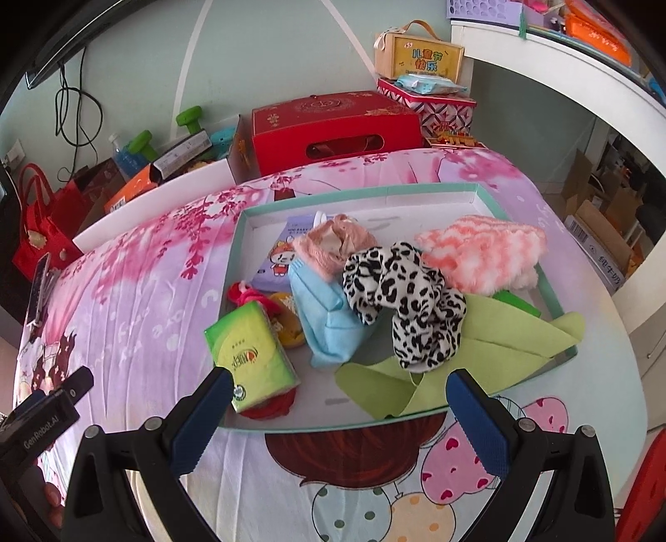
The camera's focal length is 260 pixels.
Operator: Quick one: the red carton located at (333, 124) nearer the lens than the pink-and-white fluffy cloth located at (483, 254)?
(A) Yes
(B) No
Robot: (B)
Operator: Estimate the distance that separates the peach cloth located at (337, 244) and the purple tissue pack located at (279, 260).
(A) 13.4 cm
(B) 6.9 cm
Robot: (B)
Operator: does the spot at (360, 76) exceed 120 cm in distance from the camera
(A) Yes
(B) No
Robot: (B)
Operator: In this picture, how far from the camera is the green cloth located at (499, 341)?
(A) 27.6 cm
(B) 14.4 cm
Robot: (B)
